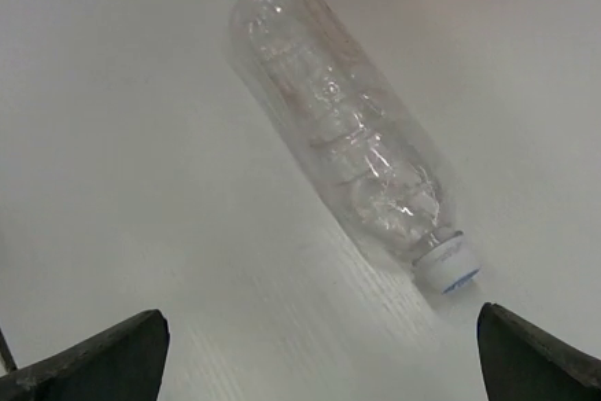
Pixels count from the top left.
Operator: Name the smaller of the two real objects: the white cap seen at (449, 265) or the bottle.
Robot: the white cap
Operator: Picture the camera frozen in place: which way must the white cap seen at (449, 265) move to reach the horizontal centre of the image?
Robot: left
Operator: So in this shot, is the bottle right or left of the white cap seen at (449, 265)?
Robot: left
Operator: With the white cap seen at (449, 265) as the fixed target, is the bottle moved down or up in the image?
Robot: down
